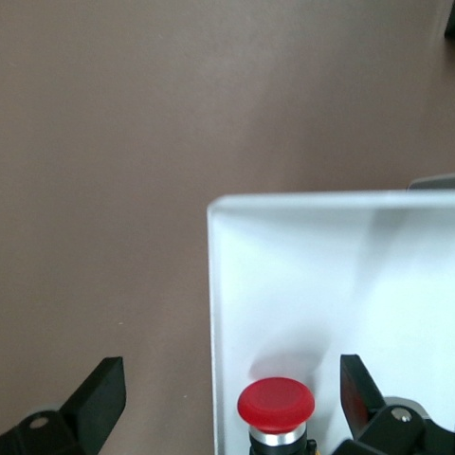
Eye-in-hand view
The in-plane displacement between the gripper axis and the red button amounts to 0.8 in right and 1.1 in down.
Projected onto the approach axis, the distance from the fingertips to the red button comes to 0.4 in.
